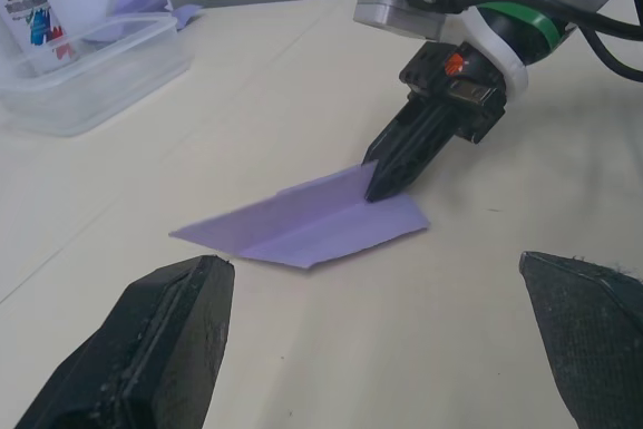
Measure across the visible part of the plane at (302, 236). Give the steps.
Physical size ≈ 4.8 cm
Edge pixels: (286, 190), (312, 266)
Size in the image = √((312 − 286)² + (266 − 190)²) = 80 px
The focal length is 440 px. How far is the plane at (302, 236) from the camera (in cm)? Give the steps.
Distance from the camera = focal length × physical size ÷ size in the image = 440 × 4.8 ÷ 80 = 26.4 cm
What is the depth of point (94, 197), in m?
0.35
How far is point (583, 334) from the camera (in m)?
0.08
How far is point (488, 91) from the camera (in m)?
0.24
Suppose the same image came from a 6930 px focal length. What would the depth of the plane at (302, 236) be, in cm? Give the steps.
Distance from the camera = focal length × physical size ÷ size in the image = 6930 × 4.8 ÷ 80 = 415.8 cm
